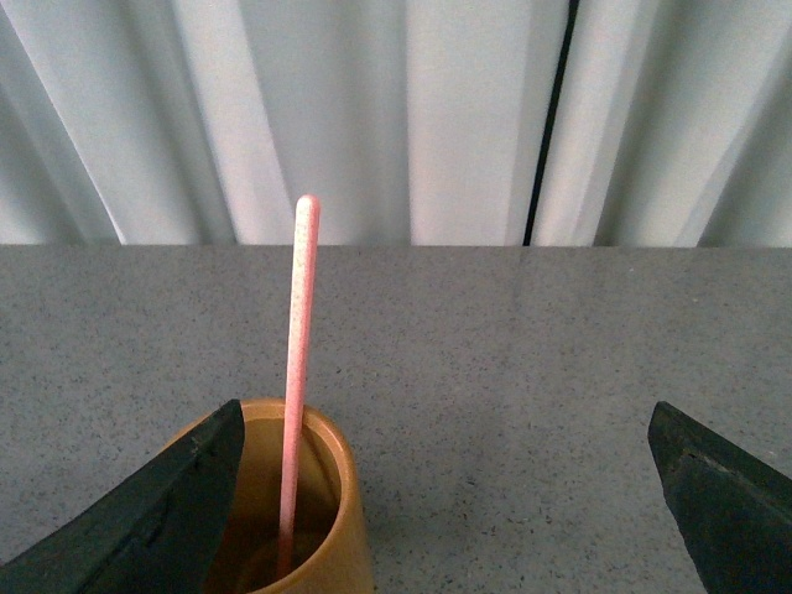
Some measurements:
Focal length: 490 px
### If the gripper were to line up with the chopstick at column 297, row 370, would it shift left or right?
left

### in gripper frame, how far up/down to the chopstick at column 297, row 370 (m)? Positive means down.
0.052

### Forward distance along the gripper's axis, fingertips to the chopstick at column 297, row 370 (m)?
0.081

